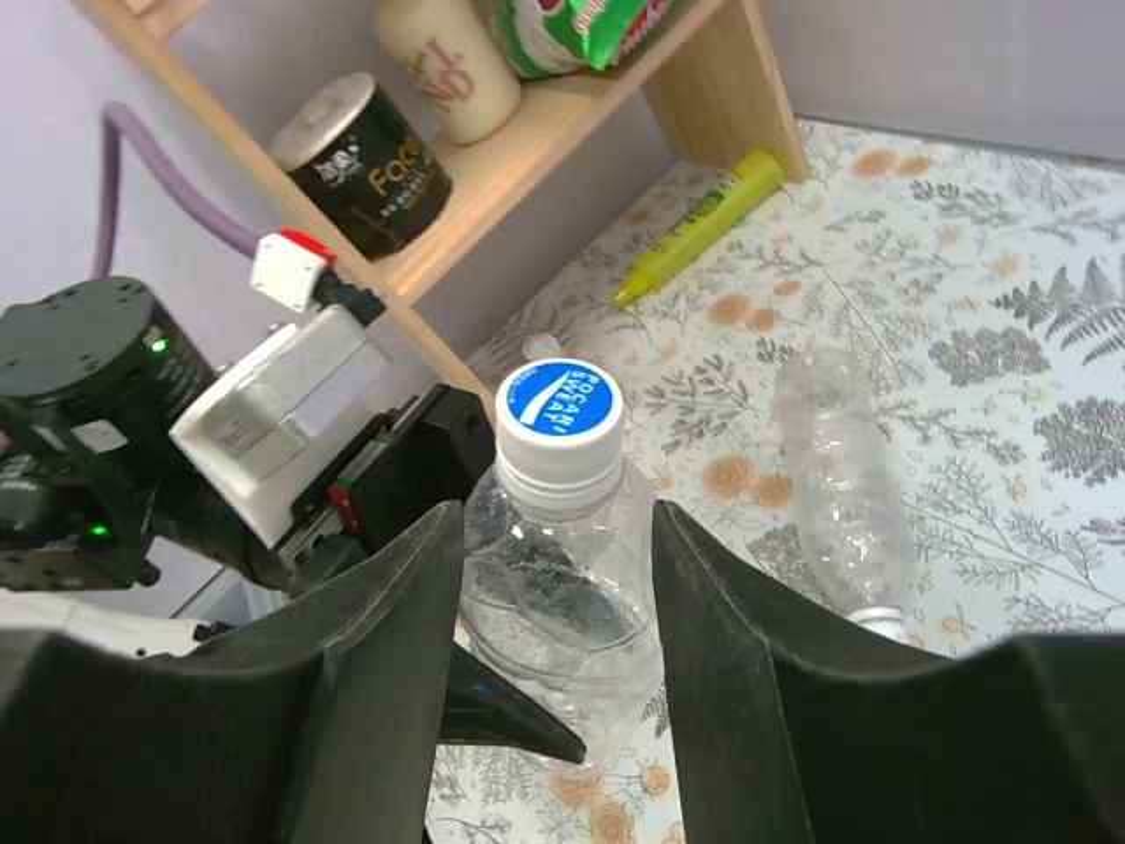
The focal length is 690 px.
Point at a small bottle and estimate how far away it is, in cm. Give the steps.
Location: (440, 39)
Edges: (413, 83), (487, 30)
Apparent span = sqrt((487 - 413)^2 + (83 - 30)^2) = 91 px
True span: about 7.4 cm
Distance from the camera = focal length * true span / apparent span = 690 * 7.4 / 91 = 56.1 cm
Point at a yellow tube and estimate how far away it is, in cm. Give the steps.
Location: (756, 180)
Edges: (612, 300), (774, 162)
Apparent span = sqrt((774 - 612)^2 + (300 - 162)^2) = 213 px
True span: about 20.9 cm
Distance from the camera = focal length * true span / apparent span = 690 * 20.9 / 213 = 67.7 cm
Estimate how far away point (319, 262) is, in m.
0.20
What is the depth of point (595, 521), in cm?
16.7
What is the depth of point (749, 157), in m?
0.69
